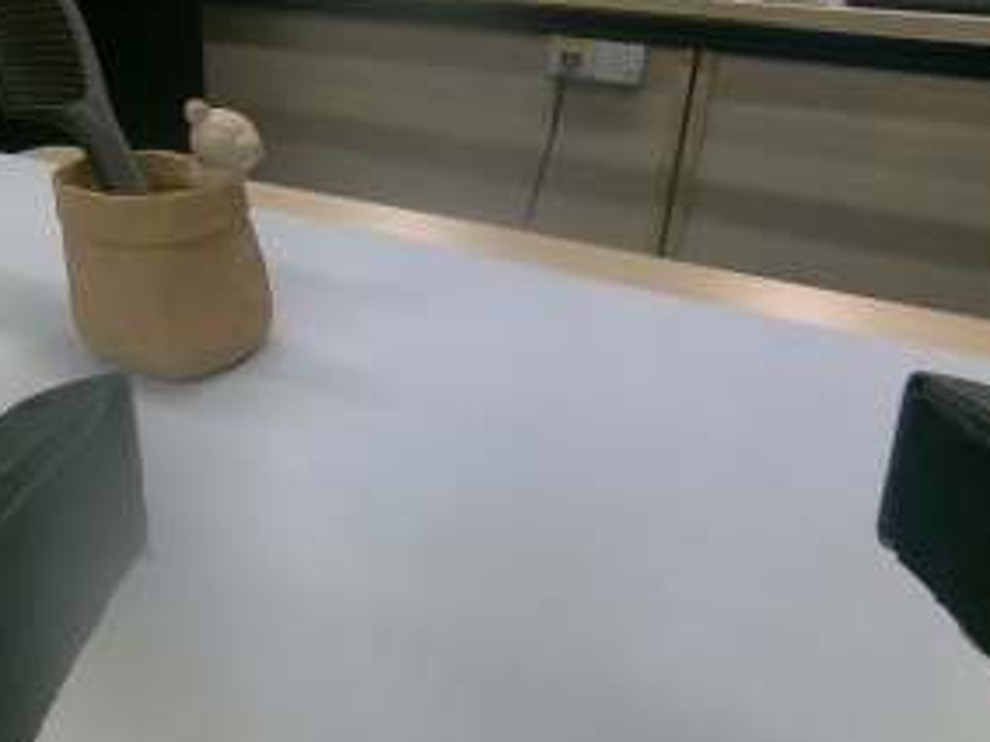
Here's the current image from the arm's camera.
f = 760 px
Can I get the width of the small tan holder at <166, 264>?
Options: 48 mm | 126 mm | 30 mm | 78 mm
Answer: 78 mm
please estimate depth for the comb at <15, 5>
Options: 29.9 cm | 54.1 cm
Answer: 29.9 cm
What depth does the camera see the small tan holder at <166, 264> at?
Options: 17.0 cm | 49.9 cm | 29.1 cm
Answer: 29.1 cm
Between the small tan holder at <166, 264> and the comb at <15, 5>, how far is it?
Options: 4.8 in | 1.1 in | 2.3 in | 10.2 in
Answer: 4.8 in
